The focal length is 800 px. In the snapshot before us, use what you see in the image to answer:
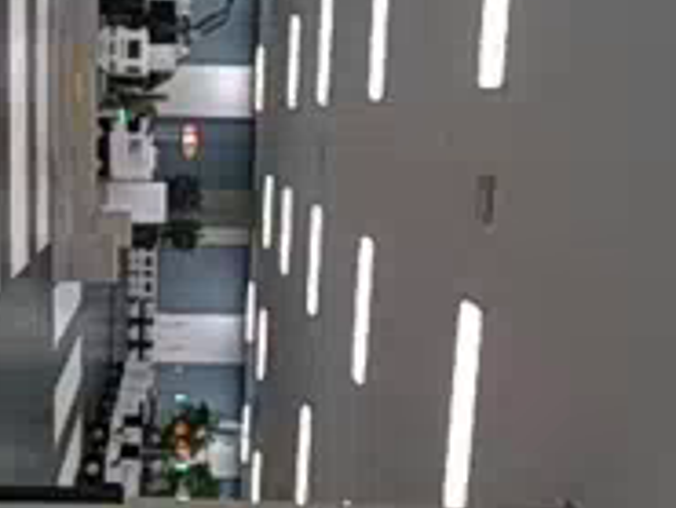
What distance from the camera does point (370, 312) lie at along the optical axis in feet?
21.76

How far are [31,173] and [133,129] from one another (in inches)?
158.27

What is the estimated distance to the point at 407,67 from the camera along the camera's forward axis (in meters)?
5.88

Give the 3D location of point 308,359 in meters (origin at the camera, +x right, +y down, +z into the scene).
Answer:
(-0.357, 1.167, 8.865)

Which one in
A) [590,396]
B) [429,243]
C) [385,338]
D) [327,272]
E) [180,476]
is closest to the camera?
[590,396]

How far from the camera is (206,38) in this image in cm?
1169.3

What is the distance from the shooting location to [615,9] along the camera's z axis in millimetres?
3246

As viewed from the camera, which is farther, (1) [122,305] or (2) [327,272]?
(1) [122,305]

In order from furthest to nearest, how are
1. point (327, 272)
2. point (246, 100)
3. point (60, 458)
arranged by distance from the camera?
point (246, 100)
point (327, 272)
point (60, 458)

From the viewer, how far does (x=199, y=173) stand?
11.98m

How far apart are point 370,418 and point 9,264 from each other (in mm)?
3182

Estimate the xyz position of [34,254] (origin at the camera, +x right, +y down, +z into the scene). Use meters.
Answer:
(-2.232, 0.002, 5.561)

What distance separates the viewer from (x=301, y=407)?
9052 mm

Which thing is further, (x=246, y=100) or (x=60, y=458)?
(x=246, y=100)

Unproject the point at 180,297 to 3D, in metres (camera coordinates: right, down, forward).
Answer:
(-2.443, 0.680, 12.078)

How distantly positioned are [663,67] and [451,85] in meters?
2.11

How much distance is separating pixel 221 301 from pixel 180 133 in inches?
104.68

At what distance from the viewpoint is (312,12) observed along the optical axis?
30.543 feet

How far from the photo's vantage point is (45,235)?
602.4 centimetres

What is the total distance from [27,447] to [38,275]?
127.5cm

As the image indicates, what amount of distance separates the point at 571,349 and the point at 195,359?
9.23 metres

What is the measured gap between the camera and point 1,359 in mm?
4551

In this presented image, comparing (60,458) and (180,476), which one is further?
(180,476)
